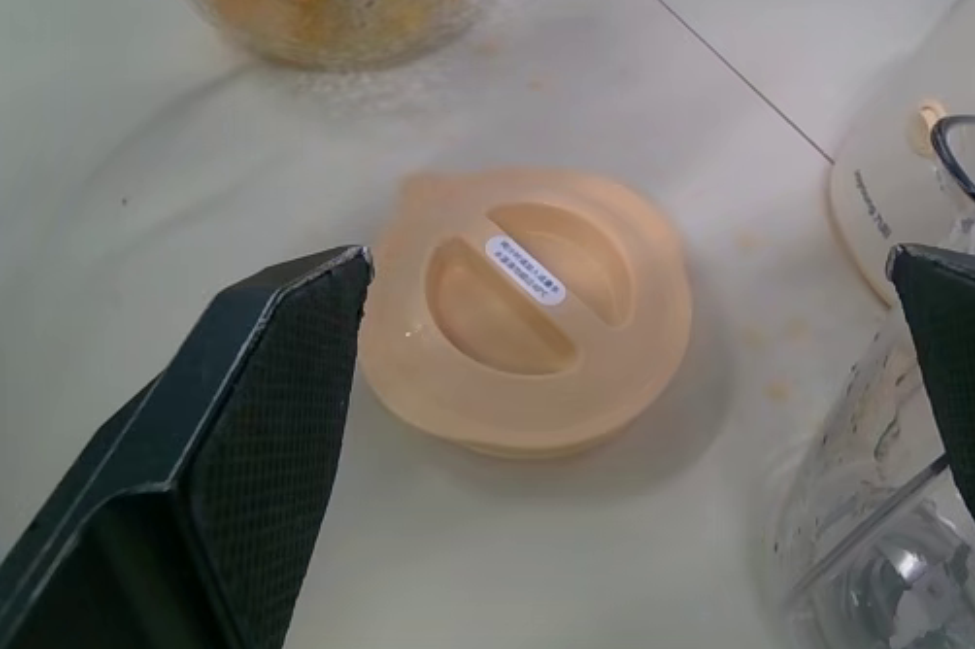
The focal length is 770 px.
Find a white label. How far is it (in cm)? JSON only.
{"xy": [504, 249], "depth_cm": 30.4}
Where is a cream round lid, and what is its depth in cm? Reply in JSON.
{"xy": [525, 331], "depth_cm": 29.3}
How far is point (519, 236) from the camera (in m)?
0.32
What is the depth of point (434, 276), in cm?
30.1
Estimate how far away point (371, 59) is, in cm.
40.0
